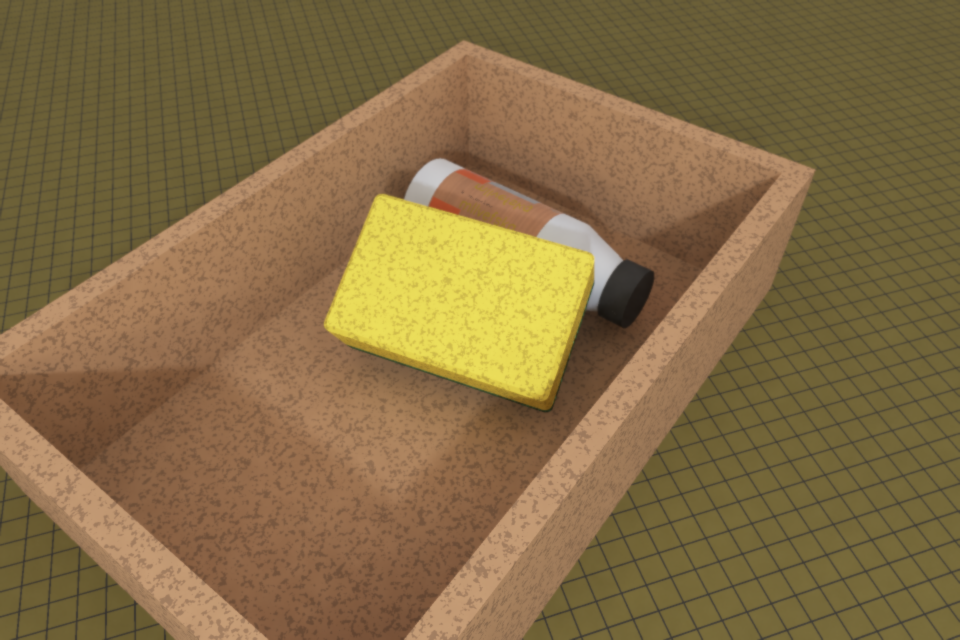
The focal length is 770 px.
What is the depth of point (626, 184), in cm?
40.1
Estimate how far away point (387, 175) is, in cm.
40.6
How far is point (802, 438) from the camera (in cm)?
33.5
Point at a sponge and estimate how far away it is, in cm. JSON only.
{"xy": [463, 300], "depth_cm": 32.1}
